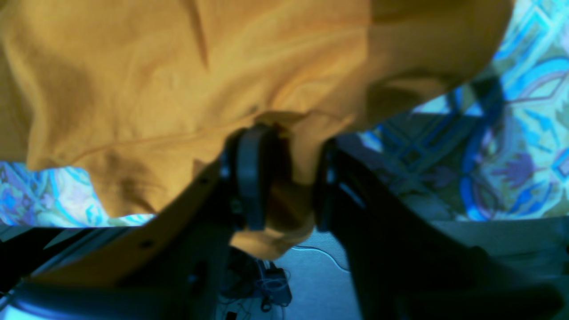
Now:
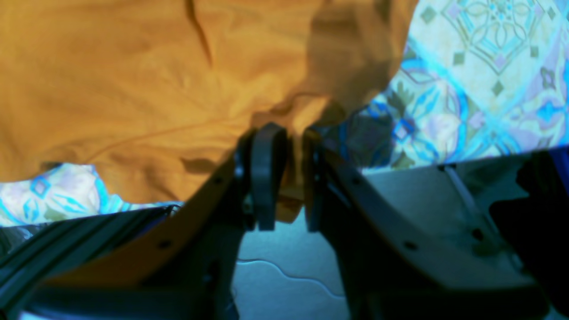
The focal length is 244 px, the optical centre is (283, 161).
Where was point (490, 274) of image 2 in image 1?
on the gripper
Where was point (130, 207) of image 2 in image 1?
hidden
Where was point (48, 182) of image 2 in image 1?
hidden
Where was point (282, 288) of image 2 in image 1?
[336, 278]
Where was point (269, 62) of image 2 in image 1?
[366, 56]
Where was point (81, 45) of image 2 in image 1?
[127, 41]
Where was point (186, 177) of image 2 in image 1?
hidden
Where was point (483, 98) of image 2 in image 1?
out of view
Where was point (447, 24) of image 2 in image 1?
out of view
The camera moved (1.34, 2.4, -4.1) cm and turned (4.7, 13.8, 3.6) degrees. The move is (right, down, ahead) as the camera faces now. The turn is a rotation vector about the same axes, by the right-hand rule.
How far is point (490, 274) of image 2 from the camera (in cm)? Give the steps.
Same point in image 1: it moves with the camera, so can't triangulate
Depth by eye: about 5.0 cm
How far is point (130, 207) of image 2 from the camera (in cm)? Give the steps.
Same point in image 1: hidden, so can't triangulate
Depth by eye: about 17.1 cm
